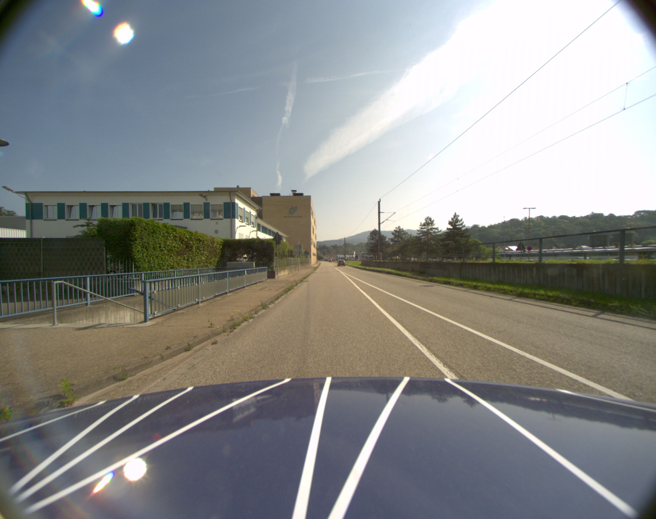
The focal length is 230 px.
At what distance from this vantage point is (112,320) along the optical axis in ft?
26.7

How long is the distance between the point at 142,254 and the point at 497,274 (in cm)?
1622

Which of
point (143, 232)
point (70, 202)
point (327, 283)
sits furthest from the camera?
point (70, 202)

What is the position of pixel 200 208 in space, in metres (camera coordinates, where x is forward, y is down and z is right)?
(23.15, -5.39, -12.91)

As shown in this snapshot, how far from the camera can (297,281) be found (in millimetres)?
17128

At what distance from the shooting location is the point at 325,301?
935 centimetres

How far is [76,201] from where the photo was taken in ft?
75.1

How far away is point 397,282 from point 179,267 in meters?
13.2

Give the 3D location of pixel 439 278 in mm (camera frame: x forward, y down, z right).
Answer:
(14547, 1063, 6978)

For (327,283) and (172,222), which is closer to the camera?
(327,283)

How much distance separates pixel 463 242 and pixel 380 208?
1965 centimetres

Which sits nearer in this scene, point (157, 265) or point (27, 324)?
point (27, 324)

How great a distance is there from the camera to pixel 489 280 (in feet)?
37.2

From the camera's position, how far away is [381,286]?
13.8 metres

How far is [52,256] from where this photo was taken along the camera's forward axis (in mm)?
9656

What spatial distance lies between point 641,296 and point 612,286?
0.62 m

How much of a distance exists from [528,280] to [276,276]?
15.6 meters

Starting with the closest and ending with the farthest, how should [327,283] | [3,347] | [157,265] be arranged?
[3,347]
[157,265]
[327,283]

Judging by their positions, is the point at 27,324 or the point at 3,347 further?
the point at 27,324

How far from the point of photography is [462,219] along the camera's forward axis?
4601cm

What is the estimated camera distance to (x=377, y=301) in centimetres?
905

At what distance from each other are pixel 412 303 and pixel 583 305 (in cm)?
457

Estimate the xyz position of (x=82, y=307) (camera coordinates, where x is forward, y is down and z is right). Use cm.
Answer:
(735, 146, -788)
